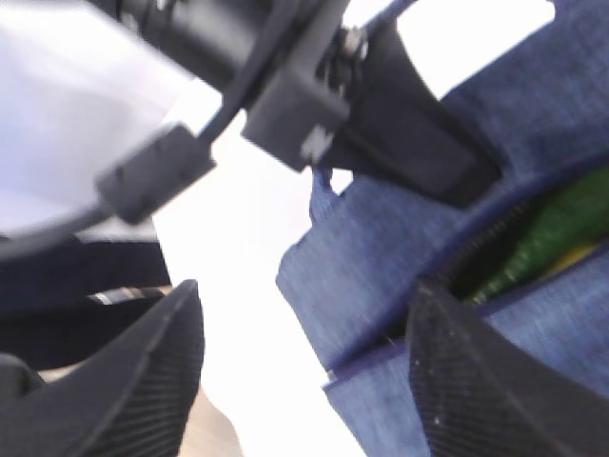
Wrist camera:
How much farther the spot at pixel (193,353) is than the spot at pixel (568,413) from the camera: 4.3 cm.
The spot at pixel (525,401) sits 6.8 cm from the camera.
Depth-wise, of the spot at pixel (321,355) and the spot at pixel (193,308), the nearer is the spot at pixel (193,308).
Looking through the camera, the spot at pixel (504,429) is about 6.6 cm away.
Measured from the camera, the spot at pixel (10,428) is 6.1 cm away.
